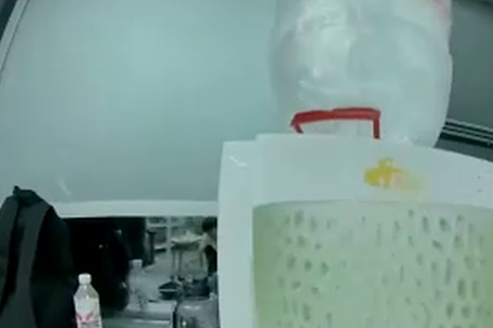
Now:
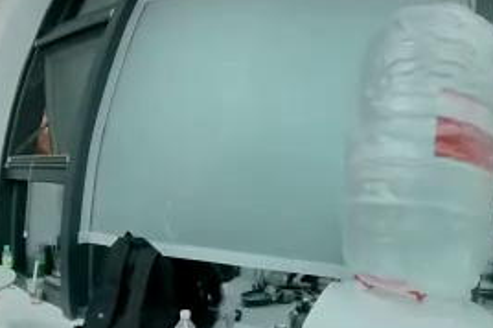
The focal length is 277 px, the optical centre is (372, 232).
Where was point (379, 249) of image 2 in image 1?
[327, 61]
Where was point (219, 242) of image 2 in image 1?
[124, 194]
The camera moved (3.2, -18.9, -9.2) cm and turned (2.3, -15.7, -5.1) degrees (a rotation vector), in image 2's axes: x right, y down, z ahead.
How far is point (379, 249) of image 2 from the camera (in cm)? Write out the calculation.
In image 1: (327, 61)
Lens distortion: too large to triangulate
Depth: about 36.0 cm
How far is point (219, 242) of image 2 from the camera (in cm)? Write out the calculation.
In image 1: (124, 194)
Lens distortion: too large to triangulate
Depth: about 96.9 cm
